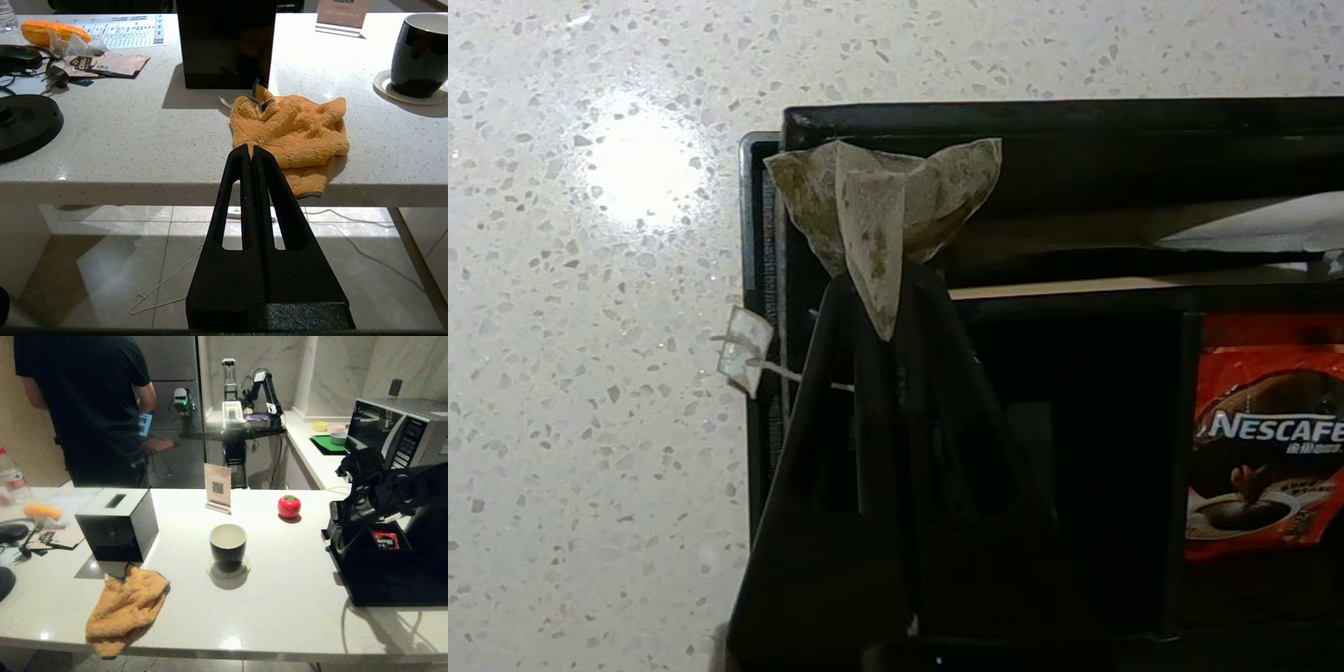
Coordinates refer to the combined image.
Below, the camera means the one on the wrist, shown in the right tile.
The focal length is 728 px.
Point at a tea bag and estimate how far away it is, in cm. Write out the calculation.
Location: (885, 206)
Edge pixels: (811, 149), (946, 243)
Apparent size = √((946 − 811)² + (243 − 149)²) = 165 px
True size ≈ 2.8 cm
Depth = focal length × true size ÷ apparent size = 728 × 2.8 ÷ 165 = 12.4 cm
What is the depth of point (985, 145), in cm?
13.0
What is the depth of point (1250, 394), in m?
0.17
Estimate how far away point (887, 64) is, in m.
0.23
